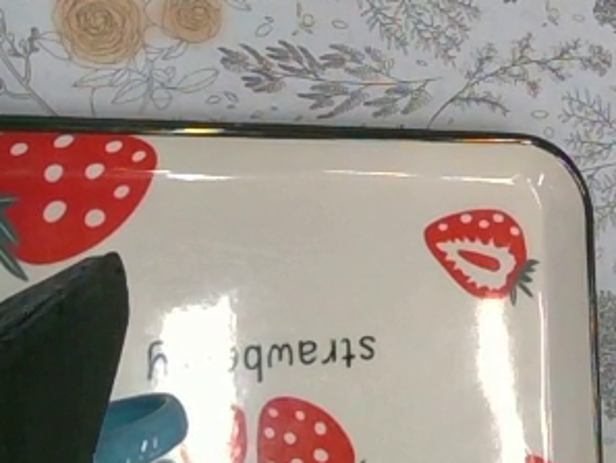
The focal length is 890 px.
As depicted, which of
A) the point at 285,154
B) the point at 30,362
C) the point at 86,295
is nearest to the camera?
the point at 30,362

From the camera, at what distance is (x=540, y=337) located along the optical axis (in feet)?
1.527

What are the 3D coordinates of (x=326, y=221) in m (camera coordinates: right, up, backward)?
(0.010, 0.005, -0.425)

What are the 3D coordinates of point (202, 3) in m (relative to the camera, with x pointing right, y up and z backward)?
(-0.048, 0.105, -0.411)

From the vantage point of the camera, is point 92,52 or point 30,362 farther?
point 92,52

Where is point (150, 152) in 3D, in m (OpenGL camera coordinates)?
(-0.067, 0.034, -0.392)

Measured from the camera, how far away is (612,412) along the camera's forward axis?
48.7 cm

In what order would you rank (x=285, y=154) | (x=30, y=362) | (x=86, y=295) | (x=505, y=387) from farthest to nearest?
1. (x=505, y=387)
2. (x=285, y=154)
3. (x=86, y=295)
4. (x=30, y=362)

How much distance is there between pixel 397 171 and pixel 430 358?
0.308 feet

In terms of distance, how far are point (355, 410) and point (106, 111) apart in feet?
0.587

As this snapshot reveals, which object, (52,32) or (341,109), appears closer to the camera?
(52,32)

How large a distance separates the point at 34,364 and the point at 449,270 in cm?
35.0

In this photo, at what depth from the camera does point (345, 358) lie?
1.402ft

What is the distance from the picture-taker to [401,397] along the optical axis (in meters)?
0.437

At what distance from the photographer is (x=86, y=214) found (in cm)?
38.8

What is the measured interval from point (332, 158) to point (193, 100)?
0.229 feet

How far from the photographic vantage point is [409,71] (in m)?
0.447

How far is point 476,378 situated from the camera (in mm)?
452

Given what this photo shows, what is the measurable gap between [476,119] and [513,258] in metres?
0.075

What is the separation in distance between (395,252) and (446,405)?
81 millimetres

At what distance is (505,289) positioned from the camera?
0.459 metres

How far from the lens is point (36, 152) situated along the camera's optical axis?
37.6 cm
